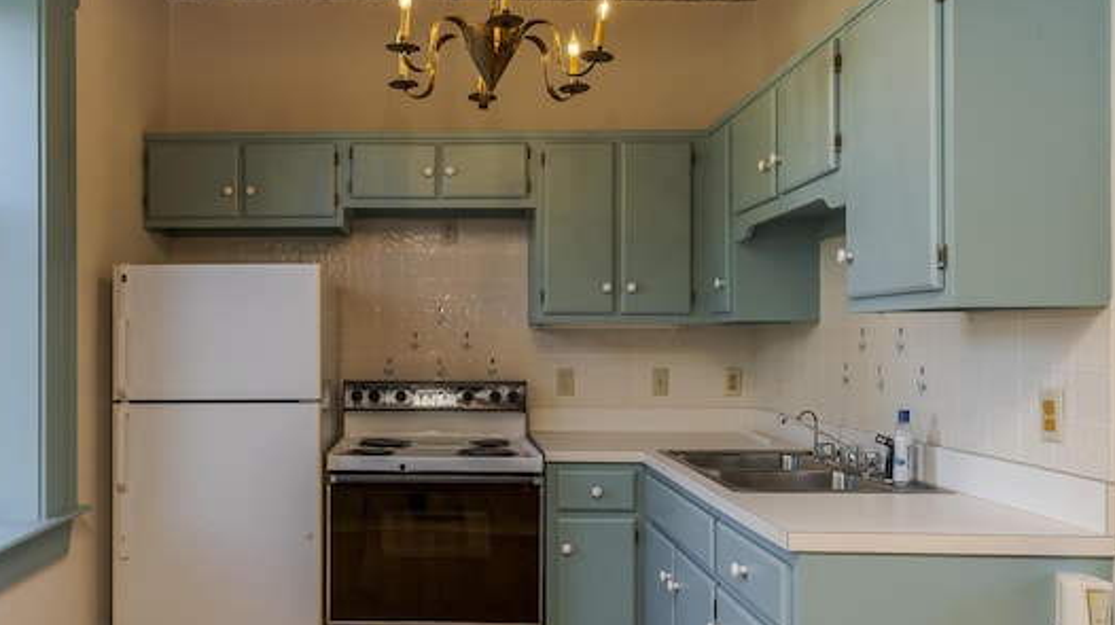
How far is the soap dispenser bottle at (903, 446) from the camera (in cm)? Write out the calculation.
Endpoints: (903, 408), (903, 486)
Physical size ≈ 21.7 cm
Size in pixels = 486 − 408 = 78 px
Focal length ≈ 770 px
Depth = focal length × physical size ÷ size in pixels = 770 × 21.7 ÷ 78 = 214.2 cm
